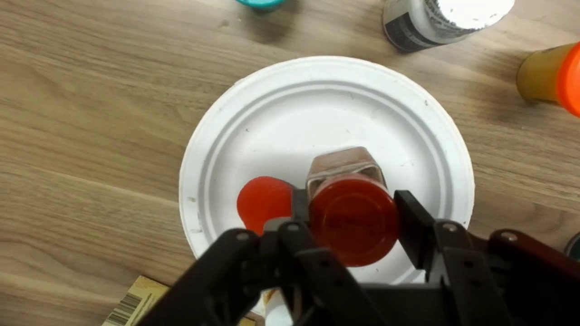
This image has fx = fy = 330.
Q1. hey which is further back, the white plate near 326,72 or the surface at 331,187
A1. the white plate near 326,72

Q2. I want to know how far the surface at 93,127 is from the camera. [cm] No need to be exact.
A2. ~26cm

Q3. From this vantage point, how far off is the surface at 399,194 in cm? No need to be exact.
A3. ~16cm

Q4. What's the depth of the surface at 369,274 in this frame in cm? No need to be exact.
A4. ~29cm

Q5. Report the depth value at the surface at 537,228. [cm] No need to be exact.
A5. ~27cm

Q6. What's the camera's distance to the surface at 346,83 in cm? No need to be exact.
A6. ~23cm

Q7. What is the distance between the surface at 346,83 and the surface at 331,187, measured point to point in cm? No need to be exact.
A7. ~10cm

